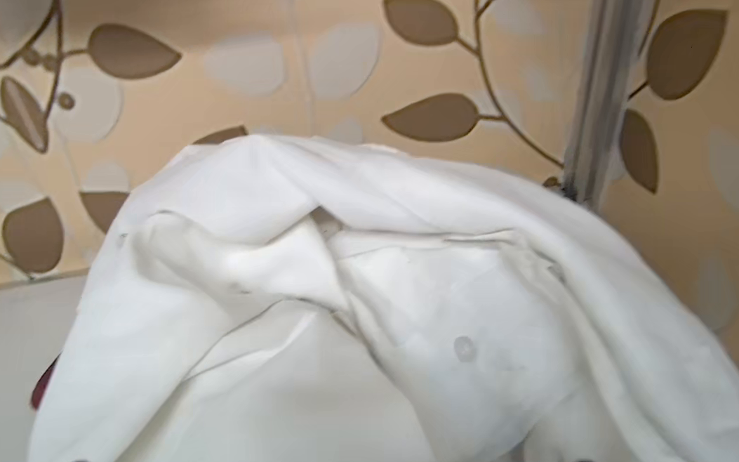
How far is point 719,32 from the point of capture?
392 millimetres

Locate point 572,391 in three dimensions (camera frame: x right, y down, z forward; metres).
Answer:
(0.076, 0.057, 0.190)

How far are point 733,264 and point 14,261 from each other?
0.702 metres

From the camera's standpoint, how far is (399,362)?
0.687 ft

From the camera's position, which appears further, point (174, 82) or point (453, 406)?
point (174, 82)

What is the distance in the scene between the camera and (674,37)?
17.11 inches

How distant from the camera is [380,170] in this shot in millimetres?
223

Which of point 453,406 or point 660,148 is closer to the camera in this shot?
point 453,406

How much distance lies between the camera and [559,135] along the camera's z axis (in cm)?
59.0

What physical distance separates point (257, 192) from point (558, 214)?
137mm

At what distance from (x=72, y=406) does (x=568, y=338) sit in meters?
0.194

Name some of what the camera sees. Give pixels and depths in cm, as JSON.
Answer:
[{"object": "white garment", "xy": [299, 392], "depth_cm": 18.5}]

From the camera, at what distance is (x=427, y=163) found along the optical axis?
0.228m

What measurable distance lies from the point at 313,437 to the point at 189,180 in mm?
128

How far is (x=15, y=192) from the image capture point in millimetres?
460

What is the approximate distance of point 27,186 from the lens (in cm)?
46.1

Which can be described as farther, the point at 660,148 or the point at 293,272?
the point at 660,148

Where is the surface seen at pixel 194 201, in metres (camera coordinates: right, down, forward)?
(-0.086, -0.013, 0.223)
